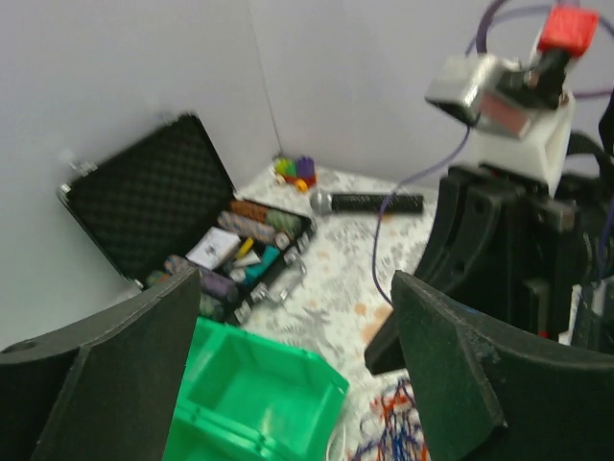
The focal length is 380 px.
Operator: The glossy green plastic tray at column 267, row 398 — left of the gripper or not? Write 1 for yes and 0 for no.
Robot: 1
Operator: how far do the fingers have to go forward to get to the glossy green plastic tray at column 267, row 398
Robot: 7.6 centimetres
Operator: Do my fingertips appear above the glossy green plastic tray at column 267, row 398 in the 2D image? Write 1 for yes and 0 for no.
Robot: 1
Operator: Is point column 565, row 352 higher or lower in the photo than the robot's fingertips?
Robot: lower
